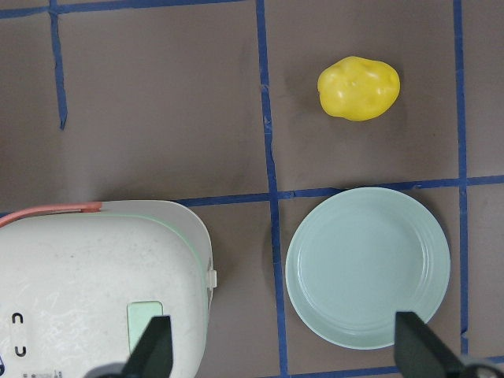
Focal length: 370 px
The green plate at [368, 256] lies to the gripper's right.
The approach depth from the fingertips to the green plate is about 292 millimeters.
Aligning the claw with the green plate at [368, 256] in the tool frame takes 130 millimeters to the right and 59 millimeters down.
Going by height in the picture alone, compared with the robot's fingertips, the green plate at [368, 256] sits higher.
